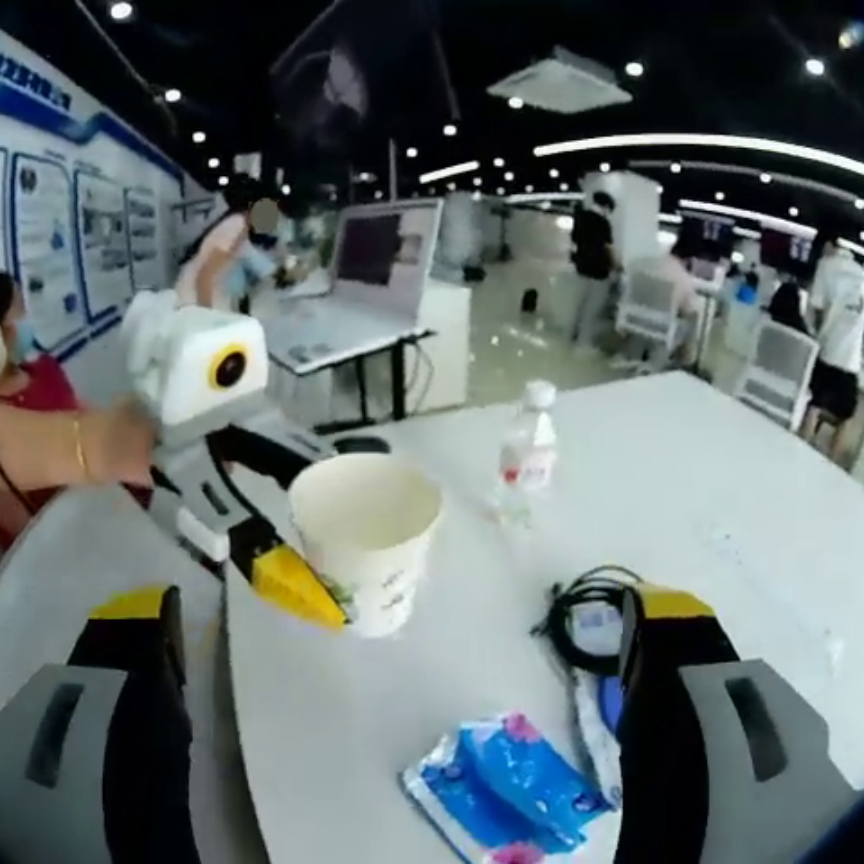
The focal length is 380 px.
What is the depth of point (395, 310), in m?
0.704
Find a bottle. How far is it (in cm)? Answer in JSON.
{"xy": [530, 436], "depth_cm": 37.3}
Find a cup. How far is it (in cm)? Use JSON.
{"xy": [366, 512], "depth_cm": 17.6}
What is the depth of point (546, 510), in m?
0.453
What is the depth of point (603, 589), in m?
0.310
